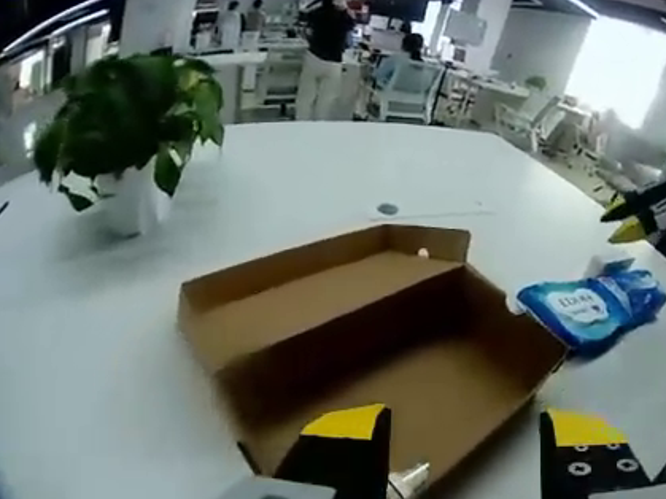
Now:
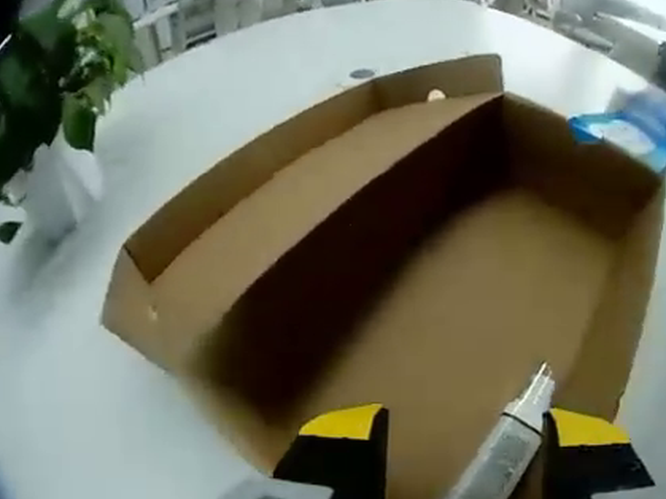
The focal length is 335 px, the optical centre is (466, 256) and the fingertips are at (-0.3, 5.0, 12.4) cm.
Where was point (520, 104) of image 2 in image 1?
[475, 276]
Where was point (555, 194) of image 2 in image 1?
[492, 348]
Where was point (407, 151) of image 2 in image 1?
[392, 292]
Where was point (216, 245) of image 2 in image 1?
[248, 310]
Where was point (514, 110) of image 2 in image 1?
[470, 279]
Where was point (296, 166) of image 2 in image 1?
[317, 276]
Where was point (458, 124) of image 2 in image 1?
[429, 281]
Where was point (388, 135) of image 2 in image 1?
[385, 274]
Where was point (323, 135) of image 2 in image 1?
[343, 258]
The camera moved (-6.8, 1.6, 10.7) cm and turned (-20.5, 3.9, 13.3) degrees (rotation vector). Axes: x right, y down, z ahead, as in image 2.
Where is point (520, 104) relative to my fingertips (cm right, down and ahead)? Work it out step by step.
Same point in image 1: (475, 276)
Lens distortion: significant, but it mostly cancels in the depth
With the camera's turn undone = (475, 276) rotated by (20.5, -3.9, -13.3) degrees = (442, 154)
Shift in x = 442 - 520 = -78 px
Pixels from centre = 442 - 466 = -24 px
Depth = (focal length * move right - pixels from centre * move ahead) / shift = (335 * (-6.8) - (-24) * 10.7) / (-78) = (-2278 - (-256.8)) / (-78) = -2021.2 / (-78) = 25.9 cm
Right of the camera ≈ 4.6 cm
Down from the camera ≈ -12.8 cm
Offset = (right, down, depth) - fingertips = (4.6, -12.8, 25.9) - (-0.3, 5.0, 12.4) = (4.9, -17.8, 13.5) cm
If I closed now, would that point be between the fingertips? no
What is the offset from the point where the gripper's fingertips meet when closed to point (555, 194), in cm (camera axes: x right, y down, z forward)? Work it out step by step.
Same point in image 1: (492, 348)
Lens distortion: small
With the camera's turn undone = (492, 348) rotated by (20.5, -3.9, -13.3) degrees = (475, 221)
Shift in x = 475 - 555 = -80 px
Pixels from centre = 475 - 466 = 9 px
Depth = (focal length * move right - pixels from centre * move ahead) / shift = (335 * (-6.8) - 9 * 10.7) / (-80) = (-2278 - 96.3) / (-80) = -2374.3 / (-80) = 29.7 cm
Right of the camera ≈ 8.2 cm
Down from the camera ≈ -5.7 cm
Offset = (right, down, depth) - fingertips = (8.2, -5.7, 29.7) - (-0.3, 5.0, 12.4) = (8.5, -10.7, 17.3) cm
If I closed now, would that point be between the fingertips? no
